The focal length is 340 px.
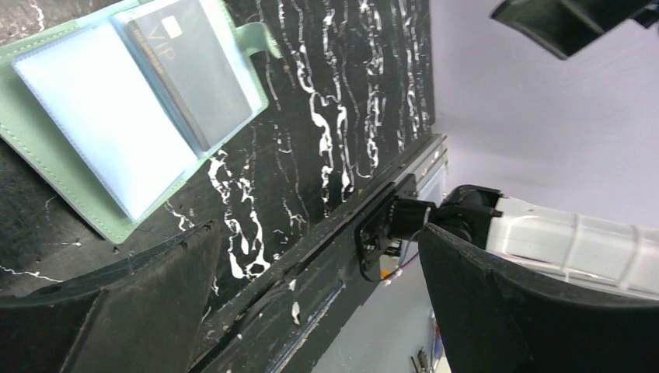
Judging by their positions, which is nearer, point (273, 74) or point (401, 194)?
point (273, 74)

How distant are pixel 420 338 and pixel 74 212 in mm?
702

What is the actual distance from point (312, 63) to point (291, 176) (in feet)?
0.38

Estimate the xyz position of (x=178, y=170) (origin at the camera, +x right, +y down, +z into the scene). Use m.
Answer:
(-0.093, -0.012, 0.215)

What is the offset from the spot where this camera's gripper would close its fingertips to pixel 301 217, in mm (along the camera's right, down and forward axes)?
(-19, 10, 192)

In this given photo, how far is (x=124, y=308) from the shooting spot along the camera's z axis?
7.8cm

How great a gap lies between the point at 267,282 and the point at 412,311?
0.43 m

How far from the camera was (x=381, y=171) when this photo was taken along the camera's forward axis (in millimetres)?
487

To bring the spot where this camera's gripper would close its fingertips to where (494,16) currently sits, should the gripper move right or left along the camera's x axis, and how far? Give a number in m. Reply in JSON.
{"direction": "right", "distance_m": 0.100}

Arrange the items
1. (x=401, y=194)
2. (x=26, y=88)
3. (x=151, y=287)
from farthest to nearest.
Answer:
(x=401, y=194), (x=26, y=88), (x=151, y=287)

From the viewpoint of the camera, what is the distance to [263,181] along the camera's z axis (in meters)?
0.29

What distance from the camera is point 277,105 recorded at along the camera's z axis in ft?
0.97

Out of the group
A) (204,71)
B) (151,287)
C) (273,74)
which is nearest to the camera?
(151,287)

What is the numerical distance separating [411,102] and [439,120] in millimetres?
174

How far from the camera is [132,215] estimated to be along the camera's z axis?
0.19 meters

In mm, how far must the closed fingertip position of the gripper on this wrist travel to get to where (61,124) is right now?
126

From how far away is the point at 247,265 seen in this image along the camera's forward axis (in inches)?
11.23

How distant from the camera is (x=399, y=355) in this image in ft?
2.03

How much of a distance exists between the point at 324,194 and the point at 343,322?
17.7cm

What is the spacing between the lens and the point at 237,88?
243 mm

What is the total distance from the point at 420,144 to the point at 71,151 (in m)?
0.54

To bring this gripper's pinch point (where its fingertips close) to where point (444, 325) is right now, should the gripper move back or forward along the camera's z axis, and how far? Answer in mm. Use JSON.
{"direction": "back", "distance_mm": 26}

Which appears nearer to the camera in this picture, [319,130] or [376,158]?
[319,130]

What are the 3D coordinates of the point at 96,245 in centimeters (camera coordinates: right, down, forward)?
(-12.8, 3.1, 18.8)

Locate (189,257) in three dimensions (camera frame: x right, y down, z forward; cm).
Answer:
(-4.6, 2.3, 11.6)

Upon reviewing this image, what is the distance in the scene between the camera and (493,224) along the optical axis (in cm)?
39.9

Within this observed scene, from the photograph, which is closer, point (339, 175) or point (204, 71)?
point (204, 71)
